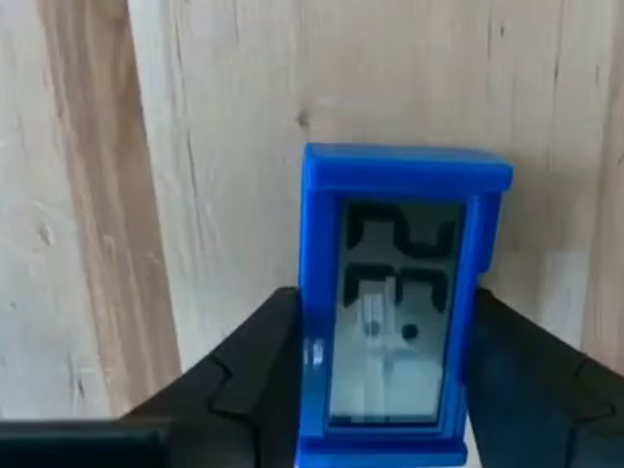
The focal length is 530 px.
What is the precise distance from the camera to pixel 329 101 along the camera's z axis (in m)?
0.095

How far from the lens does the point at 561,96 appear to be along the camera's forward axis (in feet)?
0.303

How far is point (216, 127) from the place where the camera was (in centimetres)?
9.7

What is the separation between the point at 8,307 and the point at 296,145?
0.228ft

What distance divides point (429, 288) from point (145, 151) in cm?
5.8

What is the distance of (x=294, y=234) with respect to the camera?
0.338 ft

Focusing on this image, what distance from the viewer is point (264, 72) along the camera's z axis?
94 millimetres

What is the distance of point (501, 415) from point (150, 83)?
8.1 centimetres

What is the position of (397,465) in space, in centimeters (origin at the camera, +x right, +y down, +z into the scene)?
(1.7, 4.5, 10.2)

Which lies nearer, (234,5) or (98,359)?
(234,5)

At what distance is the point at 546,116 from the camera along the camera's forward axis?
3.68 inches

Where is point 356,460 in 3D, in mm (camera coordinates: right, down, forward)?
(9, 44, 101)

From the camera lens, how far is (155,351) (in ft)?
0.369

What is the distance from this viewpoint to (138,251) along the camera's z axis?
106 millimetres

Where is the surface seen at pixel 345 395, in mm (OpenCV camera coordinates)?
(6, 31, 102)

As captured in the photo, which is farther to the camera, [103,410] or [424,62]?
[103,410]

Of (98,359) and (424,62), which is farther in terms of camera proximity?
(98,359)

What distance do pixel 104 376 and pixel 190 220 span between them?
0.136ft

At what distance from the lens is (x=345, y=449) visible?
101 mm

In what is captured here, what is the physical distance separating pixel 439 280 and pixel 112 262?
6.4cm
